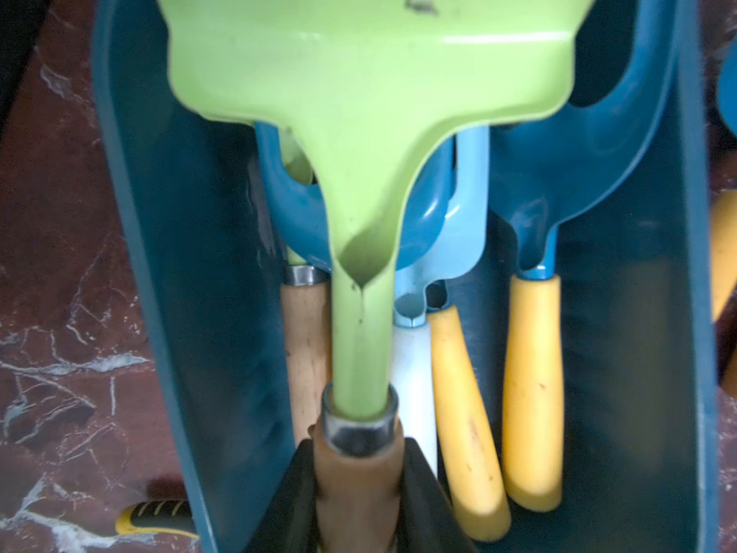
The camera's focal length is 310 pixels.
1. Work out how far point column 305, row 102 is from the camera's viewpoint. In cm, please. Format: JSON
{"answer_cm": 6}
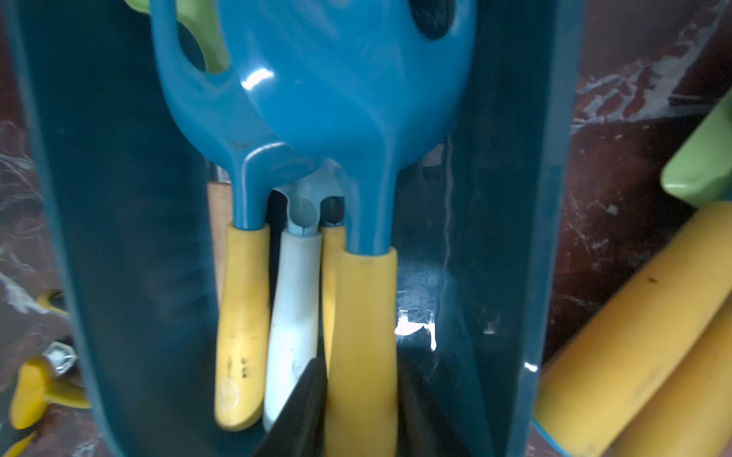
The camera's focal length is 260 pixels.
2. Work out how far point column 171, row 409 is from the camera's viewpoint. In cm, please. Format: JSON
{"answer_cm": 13}
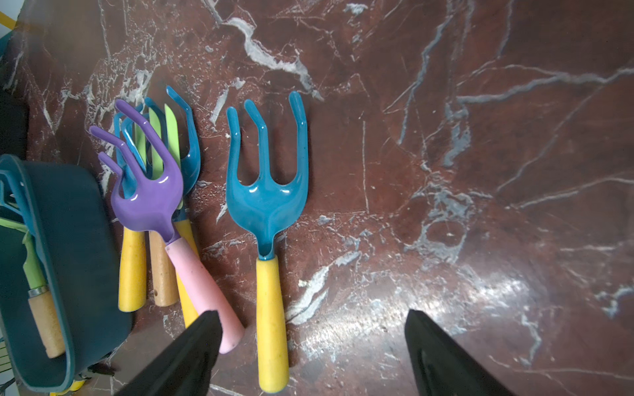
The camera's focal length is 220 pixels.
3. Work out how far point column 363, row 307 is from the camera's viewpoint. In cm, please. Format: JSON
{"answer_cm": 17}
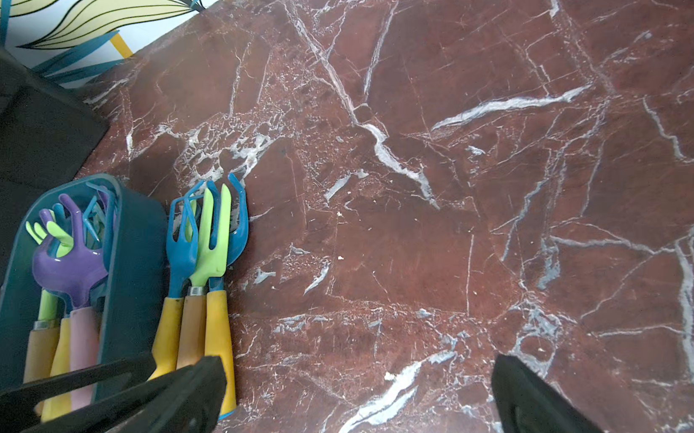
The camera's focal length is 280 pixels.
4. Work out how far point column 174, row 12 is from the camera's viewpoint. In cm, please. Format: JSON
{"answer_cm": 43}
